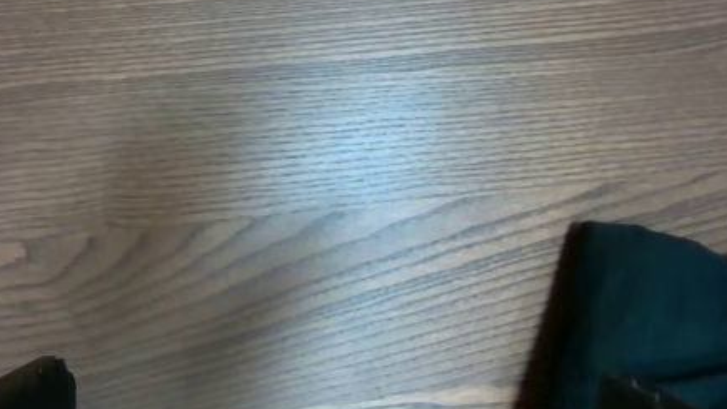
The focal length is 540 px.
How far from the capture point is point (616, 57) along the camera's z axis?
1.189 feet

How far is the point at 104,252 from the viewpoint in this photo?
12.18 inches

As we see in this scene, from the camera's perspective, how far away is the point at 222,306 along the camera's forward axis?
322 mm

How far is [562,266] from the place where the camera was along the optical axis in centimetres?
36.0

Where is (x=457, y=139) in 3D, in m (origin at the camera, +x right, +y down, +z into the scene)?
(0.059, -0.041, 0.345)

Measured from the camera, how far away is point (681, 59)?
371 millimetres

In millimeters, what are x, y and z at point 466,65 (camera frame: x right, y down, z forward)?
(64, -88, 345)

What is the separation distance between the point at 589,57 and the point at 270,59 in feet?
0.679

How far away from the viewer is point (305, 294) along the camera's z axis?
1.085ft

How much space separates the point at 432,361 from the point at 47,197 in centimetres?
25.2

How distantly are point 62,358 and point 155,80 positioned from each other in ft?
0.560

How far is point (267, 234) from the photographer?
1.069 feet

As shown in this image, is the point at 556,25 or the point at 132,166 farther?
the point at 556,25

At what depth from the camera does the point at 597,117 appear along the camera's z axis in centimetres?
36.1

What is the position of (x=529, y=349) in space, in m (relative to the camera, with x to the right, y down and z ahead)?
(0.107, 0.094, 0.357)

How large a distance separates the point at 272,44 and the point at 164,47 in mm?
64

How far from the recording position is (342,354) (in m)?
0.336

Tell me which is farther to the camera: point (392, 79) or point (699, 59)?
point (699, 59)

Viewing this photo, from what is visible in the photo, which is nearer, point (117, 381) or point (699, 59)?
point (117, 381)

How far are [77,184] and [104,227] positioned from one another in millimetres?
29

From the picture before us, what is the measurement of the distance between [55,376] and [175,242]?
9.30 inches
